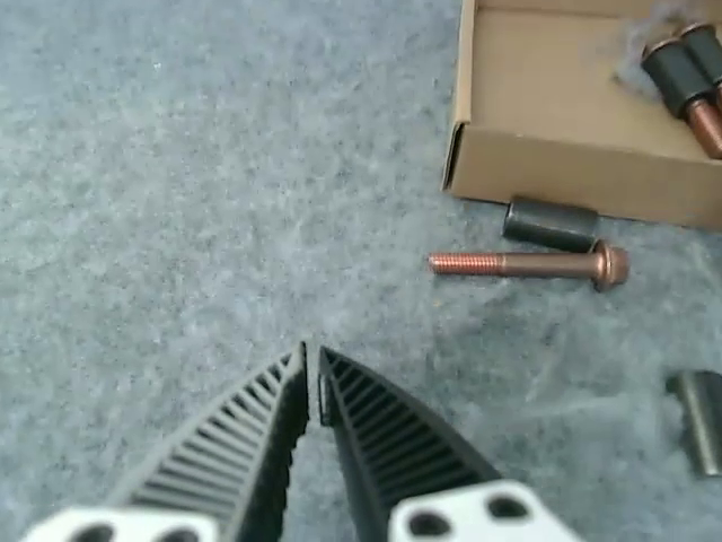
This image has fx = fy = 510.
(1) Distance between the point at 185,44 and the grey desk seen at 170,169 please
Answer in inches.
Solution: 3.1 in
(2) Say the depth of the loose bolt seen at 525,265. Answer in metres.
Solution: 0.199 m
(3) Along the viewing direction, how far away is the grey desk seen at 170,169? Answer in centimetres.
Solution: 23.0 cm
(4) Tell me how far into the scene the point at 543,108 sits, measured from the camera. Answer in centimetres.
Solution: 25.0 cm
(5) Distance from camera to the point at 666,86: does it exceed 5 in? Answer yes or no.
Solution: yes
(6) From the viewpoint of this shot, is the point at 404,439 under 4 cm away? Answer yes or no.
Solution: no
